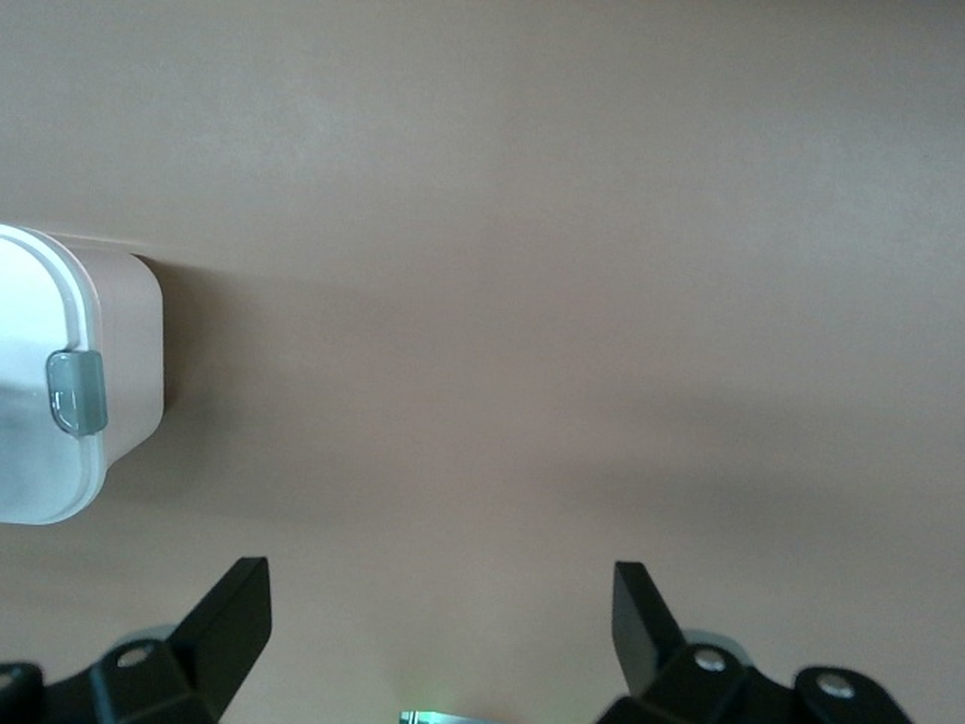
(1) Determine whether the lid is positioned to the right of the gripper in the frame. Return a boolean.
Solution: false
(2) Moving forward 4.5 inches along where it's aimed, does the hand stay short of the lid? Return a boolean.
Solution: true
(3) Up or down, in the image from the gripper's camera, to point the fingers at the lid?
Solution: up
